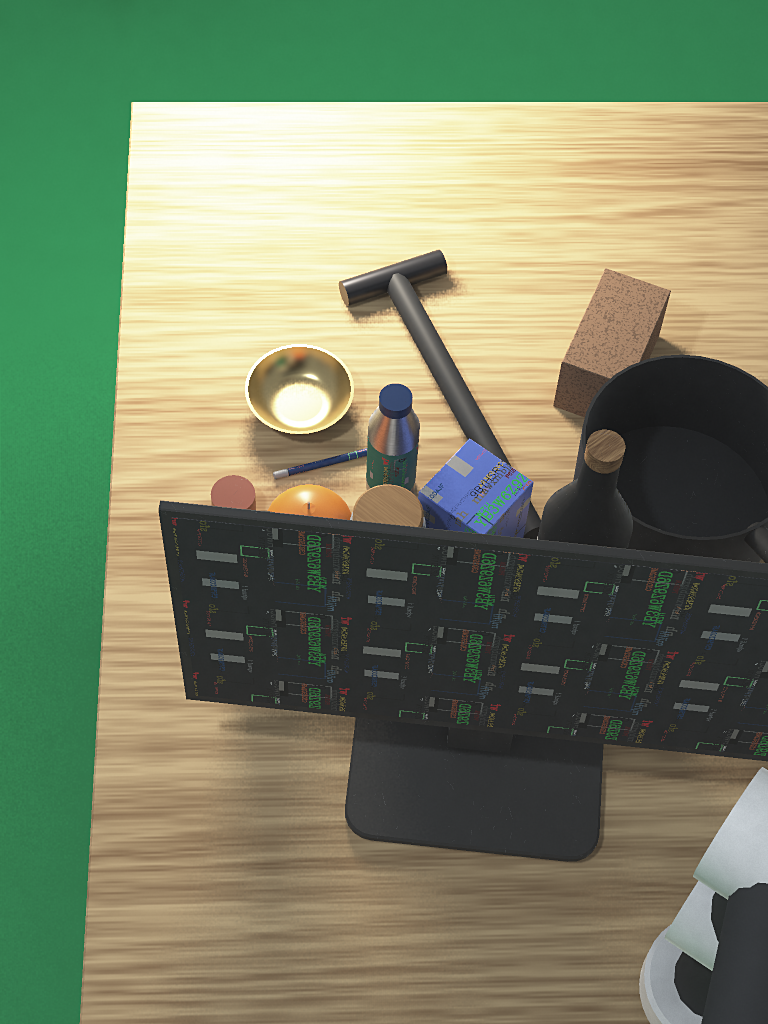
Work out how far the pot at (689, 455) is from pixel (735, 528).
0.09 m.
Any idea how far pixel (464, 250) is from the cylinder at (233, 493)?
0.39 m.
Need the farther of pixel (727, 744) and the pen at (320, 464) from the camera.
The pen at (320, 464).
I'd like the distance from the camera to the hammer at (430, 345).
1.80 m.
